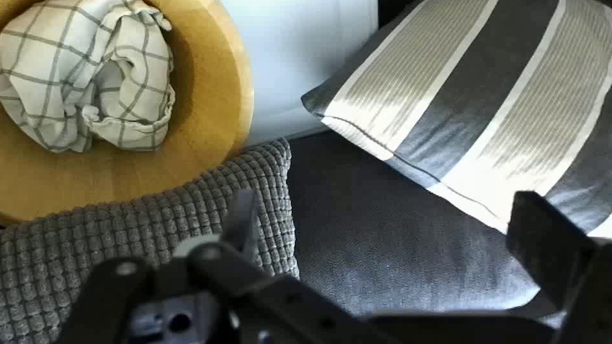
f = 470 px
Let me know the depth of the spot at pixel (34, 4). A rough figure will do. 47 centimeters.
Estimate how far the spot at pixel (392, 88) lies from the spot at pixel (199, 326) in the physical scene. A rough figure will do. 48 centimeters.
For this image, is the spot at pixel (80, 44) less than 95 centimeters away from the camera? Yes.
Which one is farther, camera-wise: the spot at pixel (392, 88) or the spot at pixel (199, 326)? The spot at pixel (392, 88).
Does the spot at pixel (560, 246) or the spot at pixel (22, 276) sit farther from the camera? The spot at pixel (22, 276).
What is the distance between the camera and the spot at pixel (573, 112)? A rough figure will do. 55 centimeters.
